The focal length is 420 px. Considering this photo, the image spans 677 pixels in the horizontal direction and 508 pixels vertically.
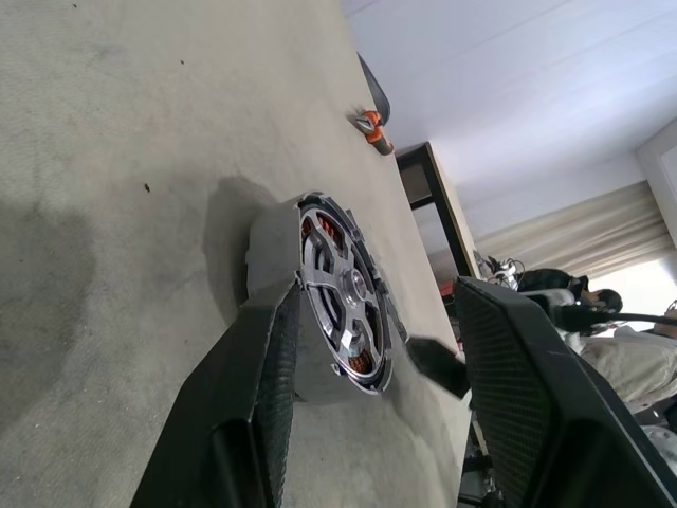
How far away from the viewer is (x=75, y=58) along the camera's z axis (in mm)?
118

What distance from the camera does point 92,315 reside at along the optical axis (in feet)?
0.321

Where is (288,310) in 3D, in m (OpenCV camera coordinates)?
(-0.013, 0.013, 0.105)

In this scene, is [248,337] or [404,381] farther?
[404,381]

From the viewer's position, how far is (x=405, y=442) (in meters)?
0.269

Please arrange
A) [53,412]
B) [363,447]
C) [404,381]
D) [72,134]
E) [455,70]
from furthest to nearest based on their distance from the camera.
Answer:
1. [455,70]
2. [404,381]
3. [363,447]
4. [72,134]
5. [53,412]

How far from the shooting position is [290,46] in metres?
0.321

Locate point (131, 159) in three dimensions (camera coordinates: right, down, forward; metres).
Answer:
(-0.064, -0.031, 0.126)

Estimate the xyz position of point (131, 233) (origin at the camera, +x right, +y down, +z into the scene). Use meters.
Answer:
(-0.060, -0.007, 0.117)

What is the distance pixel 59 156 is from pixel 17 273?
3.4 cm

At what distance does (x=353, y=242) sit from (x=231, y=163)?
7.0cm

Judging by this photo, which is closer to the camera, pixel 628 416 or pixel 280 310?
pixel 628 416

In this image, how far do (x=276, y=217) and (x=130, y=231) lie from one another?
67 mm

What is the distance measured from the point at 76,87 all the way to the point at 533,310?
13.1 centimetres

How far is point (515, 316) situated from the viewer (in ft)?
0.248

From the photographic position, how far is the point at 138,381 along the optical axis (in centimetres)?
10.3

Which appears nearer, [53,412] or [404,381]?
[53,412]

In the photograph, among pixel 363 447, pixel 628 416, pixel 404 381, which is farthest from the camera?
pixel 404 381

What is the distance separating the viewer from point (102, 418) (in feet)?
0.301

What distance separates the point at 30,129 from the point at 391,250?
1.170 feet

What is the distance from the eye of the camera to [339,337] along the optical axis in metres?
0.157

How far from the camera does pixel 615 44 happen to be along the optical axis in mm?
1166

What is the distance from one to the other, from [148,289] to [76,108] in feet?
0.178
